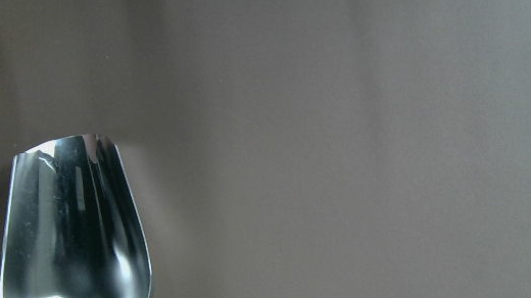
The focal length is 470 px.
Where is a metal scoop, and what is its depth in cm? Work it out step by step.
Location: (75, 280)
Endpoints: (0, 292), (149, 292)
Apparent span = 149 - 0 = 149 px
Real span ≈ 9.2 cm
Distance = focal length × real span / apparent span = 470 × 9.2 / 149 = 29.0 cm
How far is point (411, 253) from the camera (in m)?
0.334
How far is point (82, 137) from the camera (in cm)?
32.1
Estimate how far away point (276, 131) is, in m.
0.328
